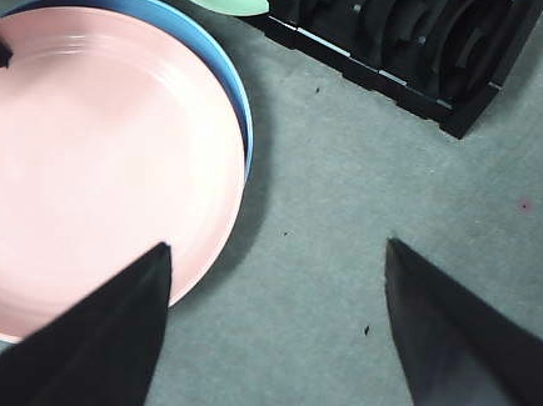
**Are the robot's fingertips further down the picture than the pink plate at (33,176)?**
Yep.

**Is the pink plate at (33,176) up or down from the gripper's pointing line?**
It's down in the gripper's frame.

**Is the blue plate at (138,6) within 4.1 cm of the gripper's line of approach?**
nope

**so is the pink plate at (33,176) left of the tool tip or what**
yep

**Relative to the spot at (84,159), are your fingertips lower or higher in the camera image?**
In the camera image, the fingertips appear lower than the spot at (84,159).

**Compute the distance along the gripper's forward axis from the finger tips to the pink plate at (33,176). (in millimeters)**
I'd say 230 mm.

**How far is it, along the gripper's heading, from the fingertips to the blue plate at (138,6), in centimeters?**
29.4 cm in the pointing direction.

